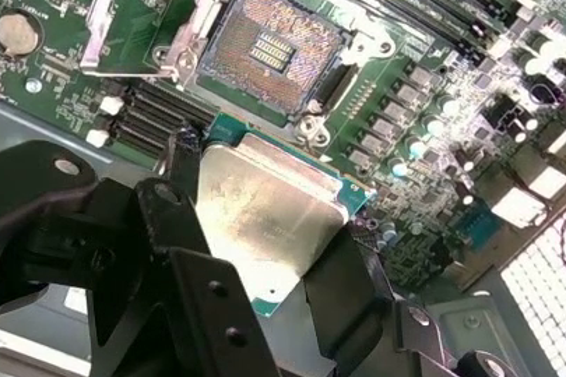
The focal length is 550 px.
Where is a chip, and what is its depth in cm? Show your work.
Pixel: (273, 48)
Edges: (221, 23), (323, 74)
Span in the image = sqrt((323 - 221)^2 + (74 - 23)^2) = 114 px
Physical span: about 5.6 cm
Distance = focal length * physical span / span in the image = 550 * 5.6 / 114 = 27.0 cm
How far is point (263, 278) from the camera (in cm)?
15.8
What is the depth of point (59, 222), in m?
0.101
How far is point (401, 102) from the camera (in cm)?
28.0
